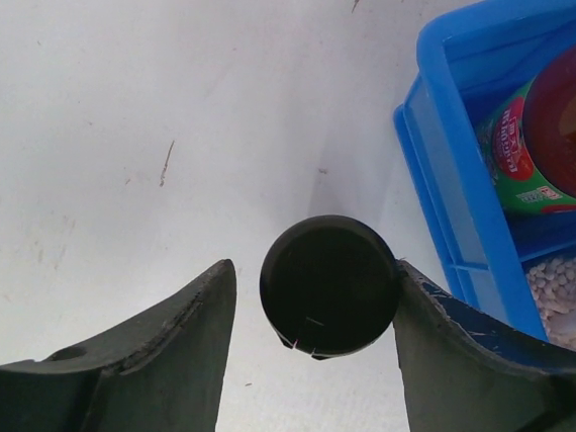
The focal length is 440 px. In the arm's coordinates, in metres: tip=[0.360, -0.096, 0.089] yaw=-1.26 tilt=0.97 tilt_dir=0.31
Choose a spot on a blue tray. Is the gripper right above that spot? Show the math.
Blue tray: pixel (488, 46)
Where the gripper would land: (311, 271)
Error right in the picture ~ 0.066 m
Error up in the picture ~ 0.083 m
Picture right, in the arm's axes = (cos(yaw), sin(yaw)) = (cos(-1.26), sin(-1.26)) = (0.306, -0.952)
Picture up, in the arm's axes = (-sin(yaw), cos(yaw)) = (0.952, 0.306)
Move = error right * picture right + error up * picture up = 0.066 * (0.306, -0.952) + 0.083 * (0.952, 0.306) = (0.099, -0.037) m
Target = tip + move = (0.360, -0.096) + (0.099, -0.037) = (0.459, -0.133) m
Distance to move = sqrt(0.099**2 + (-0.037)**2) = 0.106 m
Lined up (within 0.02 m)? 0.106 >= 0.02, so no
